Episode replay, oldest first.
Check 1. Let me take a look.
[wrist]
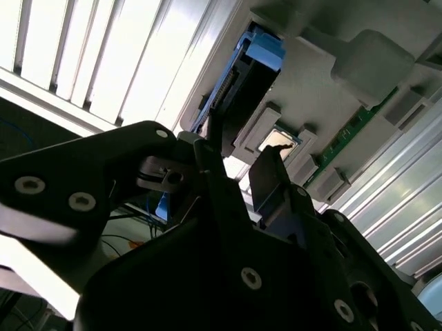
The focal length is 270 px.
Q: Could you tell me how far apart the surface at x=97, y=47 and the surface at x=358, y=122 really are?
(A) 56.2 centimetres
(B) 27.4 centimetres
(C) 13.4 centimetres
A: B
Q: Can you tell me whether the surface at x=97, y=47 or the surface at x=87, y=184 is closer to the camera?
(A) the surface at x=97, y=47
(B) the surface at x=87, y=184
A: B
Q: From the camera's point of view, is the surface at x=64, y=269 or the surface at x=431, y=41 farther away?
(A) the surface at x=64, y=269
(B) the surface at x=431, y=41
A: B
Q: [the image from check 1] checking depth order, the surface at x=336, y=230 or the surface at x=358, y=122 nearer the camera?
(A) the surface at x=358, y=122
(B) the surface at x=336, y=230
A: B
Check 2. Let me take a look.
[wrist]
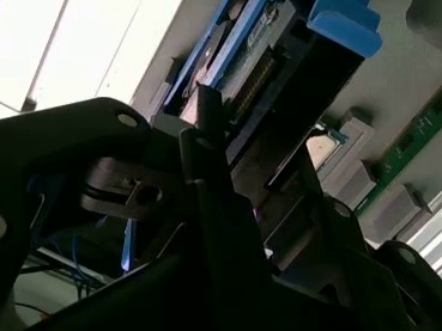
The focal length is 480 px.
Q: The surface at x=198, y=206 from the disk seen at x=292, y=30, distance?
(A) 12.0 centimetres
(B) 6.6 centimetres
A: B
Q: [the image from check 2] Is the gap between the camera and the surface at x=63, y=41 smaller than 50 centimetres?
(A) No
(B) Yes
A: B
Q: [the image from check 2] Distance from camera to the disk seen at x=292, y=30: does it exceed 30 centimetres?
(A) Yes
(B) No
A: B
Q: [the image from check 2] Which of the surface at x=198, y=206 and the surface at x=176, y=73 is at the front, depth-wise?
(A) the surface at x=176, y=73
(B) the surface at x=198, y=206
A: B
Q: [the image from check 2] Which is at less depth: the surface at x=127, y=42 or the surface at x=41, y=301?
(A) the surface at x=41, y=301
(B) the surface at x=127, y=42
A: B
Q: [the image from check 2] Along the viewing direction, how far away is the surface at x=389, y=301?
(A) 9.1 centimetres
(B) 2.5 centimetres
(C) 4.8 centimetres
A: A
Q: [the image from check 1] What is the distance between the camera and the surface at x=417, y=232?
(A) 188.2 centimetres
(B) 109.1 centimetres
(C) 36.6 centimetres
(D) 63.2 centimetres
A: C
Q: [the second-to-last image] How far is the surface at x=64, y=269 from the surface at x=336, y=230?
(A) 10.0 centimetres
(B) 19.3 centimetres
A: A
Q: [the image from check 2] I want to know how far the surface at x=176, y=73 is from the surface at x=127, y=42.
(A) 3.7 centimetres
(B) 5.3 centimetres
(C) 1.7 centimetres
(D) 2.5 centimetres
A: A
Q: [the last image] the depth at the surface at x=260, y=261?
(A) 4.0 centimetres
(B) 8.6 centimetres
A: B
